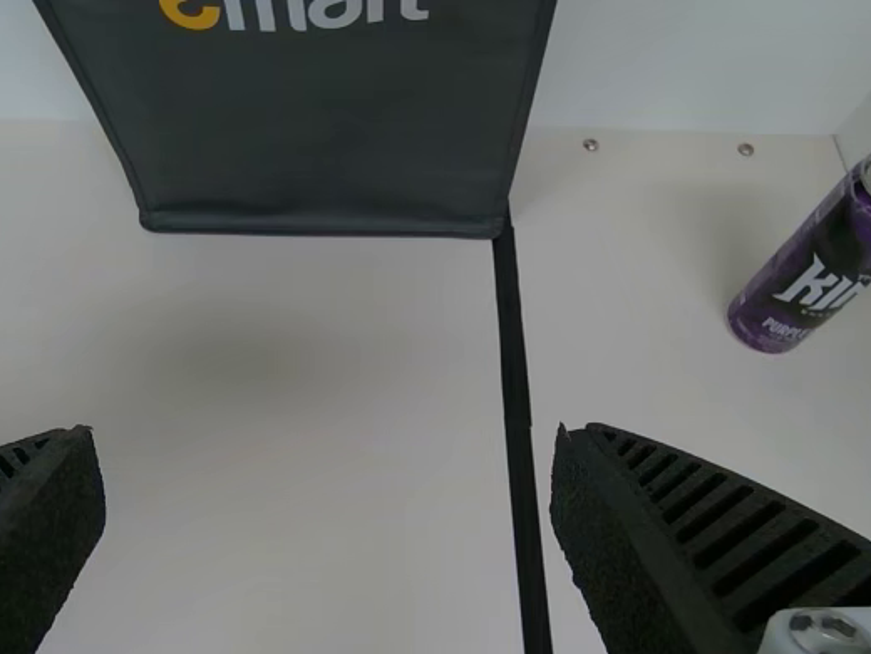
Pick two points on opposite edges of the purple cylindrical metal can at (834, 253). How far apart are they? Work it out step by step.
Actual size ≈ 5.3 cm
Edge pixels: (803, 224), (867, 284)
Size in the image = √((867 − 803)² + (284 − 224)²) = 88 px
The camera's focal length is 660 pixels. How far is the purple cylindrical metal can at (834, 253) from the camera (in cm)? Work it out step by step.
Distance = focal length × actual size ÷ size in the image = 660 × 5.3 ÷ 88 = 39.8 cm
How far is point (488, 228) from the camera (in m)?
0.532
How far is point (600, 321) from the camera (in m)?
0.510
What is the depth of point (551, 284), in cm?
52.3
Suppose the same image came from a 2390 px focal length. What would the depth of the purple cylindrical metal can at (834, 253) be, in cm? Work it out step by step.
Distance = focal length × actual size ÷ size in the image = 2390 × 5.3 ÷ 88 = 143.9 cm
